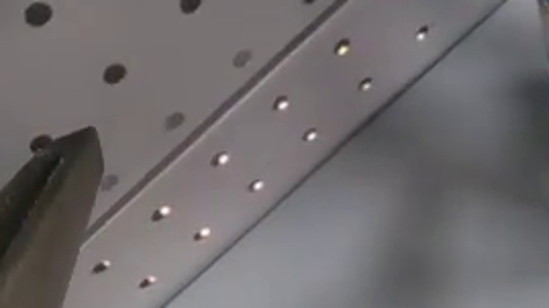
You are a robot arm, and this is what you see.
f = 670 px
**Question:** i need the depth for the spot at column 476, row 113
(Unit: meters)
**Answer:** 0.21 m.

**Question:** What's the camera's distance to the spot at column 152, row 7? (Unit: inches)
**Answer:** 6 in.

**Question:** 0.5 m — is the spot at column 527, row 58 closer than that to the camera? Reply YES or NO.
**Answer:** YES.

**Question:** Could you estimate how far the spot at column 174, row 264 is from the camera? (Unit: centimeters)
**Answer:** 21 cm.

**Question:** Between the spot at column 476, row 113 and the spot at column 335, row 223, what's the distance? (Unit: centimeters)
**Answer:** 6 cm.

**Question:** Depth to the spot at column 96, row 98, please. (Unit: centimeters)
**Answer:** 16 cm.

